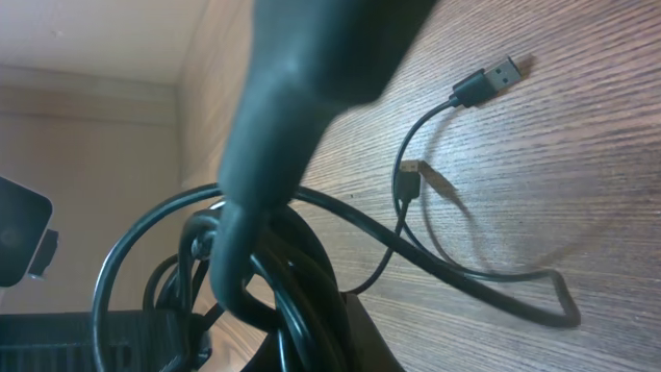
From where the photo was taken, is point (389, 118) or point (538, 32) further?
point (389, 118)

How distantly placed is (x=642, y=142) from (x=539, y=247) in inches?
2.28

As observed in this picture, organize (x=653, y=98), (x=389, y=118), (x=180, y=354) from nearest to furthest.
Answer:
(x=180, y=354)
(x=653, y=98)
(x=389, y=118)

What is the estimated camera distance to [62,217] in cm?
74.1

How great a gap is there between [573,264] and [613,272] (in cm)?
1.4

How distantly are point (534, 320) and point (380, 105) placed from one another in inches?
6.21

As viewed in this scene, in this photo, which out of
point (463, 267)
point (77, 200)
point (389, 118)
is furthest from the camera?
point (77, 200)

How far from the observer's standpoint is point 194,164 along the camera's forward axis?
29.17 inches

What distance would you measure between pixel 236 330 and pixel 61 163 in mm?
578

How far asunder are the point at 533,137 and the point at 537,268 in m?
0.06

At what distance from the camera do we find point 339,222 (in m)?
0.29

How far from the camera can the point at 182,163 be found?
853 mm

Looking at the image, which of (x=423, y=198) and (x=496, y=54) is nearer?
(x=496, y=54)

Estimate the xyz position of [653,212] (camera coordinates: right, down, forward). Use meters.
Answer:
(0.118, 0.010, 0.123)

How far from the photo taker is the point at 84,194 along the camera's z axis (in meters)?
0.77

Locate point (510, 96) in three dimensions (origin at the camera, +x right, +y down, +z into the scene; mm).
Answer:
(88, -44, 164)

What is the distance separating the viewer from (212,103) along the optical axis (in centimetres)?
60.0

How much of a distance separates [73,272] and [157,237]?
181mm

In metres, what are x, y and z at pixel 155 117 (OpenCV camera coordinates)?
(-0.450, -0.177, 0.861)

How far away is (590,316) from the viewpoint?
0.14 m

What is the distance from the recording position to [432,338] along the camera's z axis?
21.1 cm

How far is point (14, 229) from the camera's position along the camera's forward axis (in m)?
0.14
